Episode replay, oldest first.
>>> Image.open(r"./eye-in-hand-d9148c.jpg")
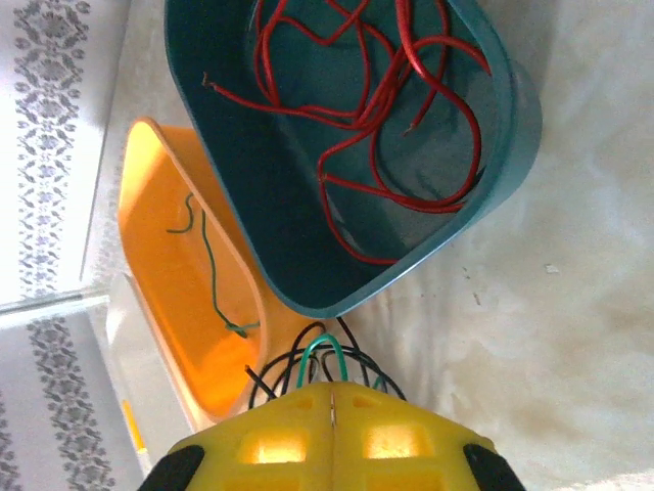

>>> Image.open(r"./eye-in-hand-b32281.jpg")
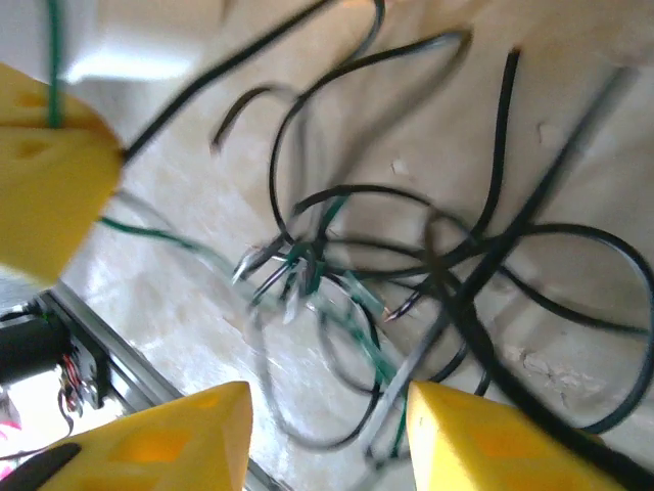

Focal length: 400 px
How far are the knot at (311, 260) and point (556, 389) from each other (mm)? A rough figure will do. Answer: Straight line: 109 millimeters.
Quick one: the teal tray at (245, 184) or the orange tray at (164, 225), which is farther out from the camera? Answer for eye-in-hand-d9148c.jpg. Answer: Probably the orange tray.
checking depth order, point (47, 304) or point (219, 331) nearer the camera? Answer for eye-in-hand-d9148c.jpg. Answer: Going with point (219, 331).
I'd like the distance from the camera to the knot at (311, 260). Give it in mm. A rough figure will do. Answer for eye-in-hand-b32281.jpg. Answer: 188 millimeters, roughly.
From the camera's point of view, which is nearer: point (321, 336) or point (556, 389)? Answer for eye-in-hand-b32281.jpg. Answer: That would be point (556, 389).
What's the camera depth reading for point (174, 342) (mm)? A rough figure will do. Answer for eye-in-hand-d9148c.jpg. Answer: Approximately 363 millimeters.
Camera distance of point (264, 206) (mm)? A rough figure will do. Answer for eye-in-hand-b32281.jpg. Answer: Approximately 203 millimeters.
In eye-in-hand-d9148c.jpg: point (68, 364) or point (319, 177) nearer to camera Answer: Point (319, 177) is closest.
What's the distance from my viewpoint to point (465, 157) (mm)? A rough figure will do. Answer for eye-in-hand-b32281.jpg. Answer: 136 millimeters, roughly.
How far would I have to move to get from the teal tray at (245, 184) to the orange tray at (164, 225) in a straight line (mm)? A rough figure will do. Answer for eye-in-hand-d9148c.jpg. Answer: Somewhere around 206 millimeters.
